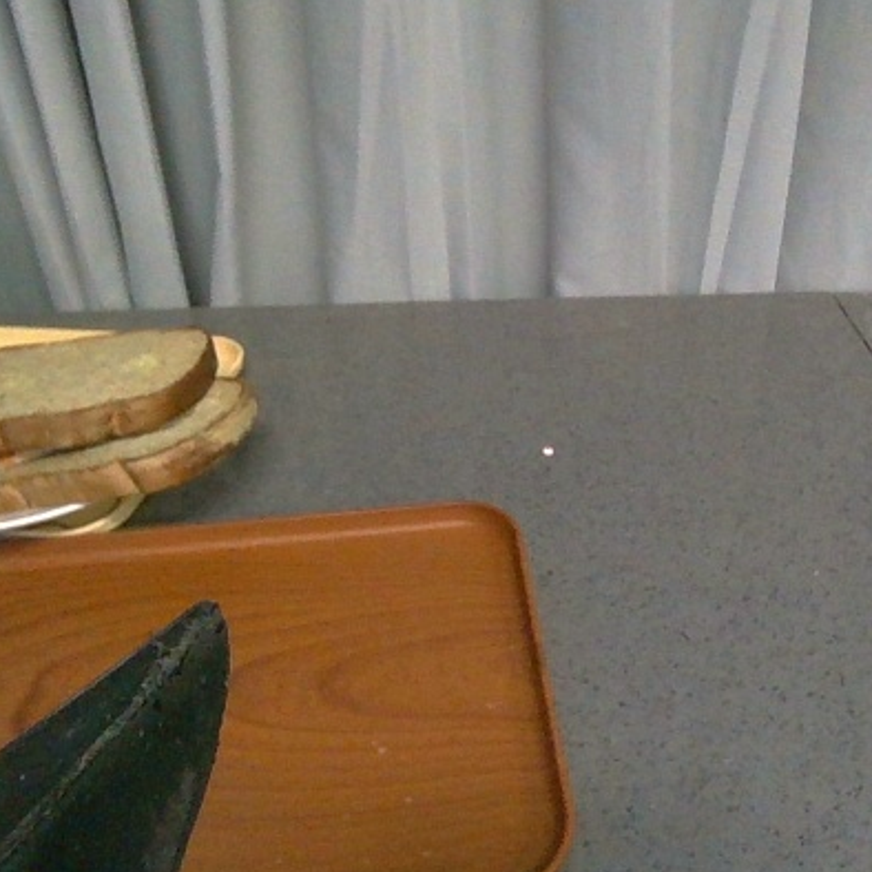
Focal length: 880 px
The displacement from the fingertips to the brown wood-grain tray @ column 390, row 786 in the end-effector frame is 2 inches to the left, 9 inches down and 6 inches forward.
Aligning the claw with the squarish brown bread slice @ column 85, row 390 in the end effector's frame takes 10 inches to the left and 6 inches down.
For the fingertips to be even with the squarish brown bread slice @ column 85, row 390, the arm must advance 14 inches.
